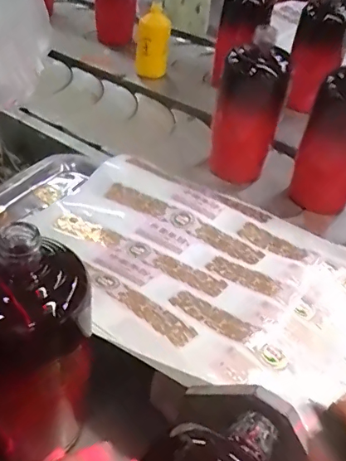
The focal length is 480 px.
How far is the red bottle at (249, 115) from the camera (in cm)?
61.9
